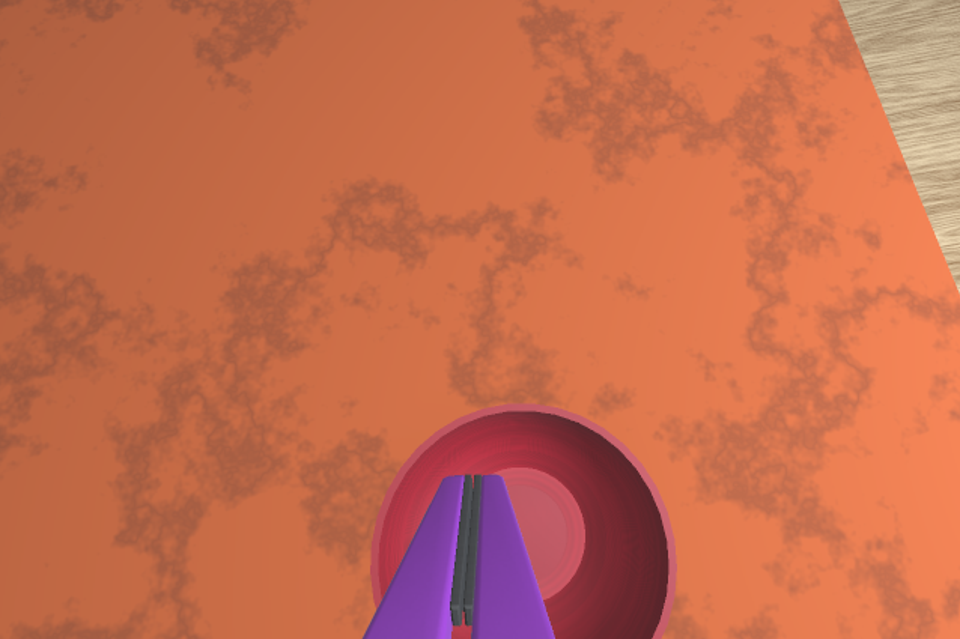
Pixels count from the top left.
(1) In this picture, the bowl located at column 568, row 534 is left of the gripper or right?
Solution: Right.
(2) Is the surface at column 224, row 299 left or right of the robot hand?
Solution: Left.
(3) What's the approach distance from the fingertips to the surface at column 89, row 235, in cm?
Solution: ~15.7 cm.
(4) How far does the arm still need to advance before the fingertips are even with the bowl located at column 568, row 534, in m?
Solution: ~0.052 m.
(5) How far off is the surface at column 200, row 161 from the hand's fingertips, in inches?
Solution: ~10.3 in.
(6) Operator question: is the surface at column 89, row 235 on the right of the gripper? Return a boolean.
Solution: False
